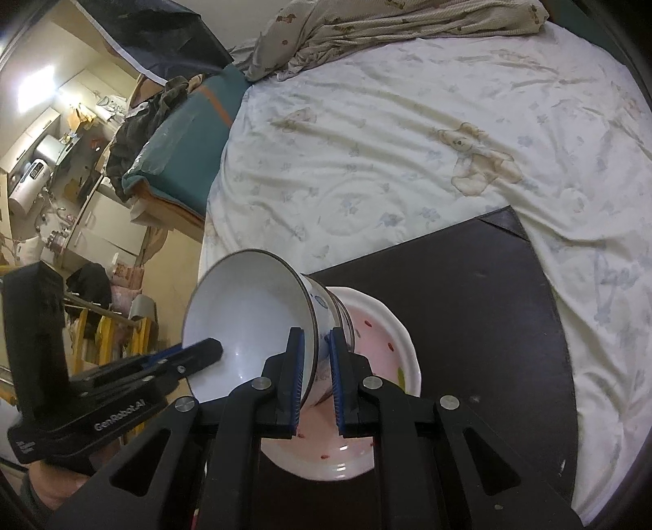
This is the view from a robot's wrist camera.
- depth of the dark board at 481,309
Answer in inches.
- about 8.0 inches
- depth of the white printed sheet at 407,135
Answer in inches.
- about 13.1 inches
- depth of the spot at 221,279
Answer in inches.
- about 6.7 inches
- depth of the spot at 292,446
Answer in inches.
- about 8.3 inches
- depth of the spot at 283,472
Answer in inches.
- about 9.0 inches
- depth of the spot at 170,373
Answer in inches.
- about 4.8 inches
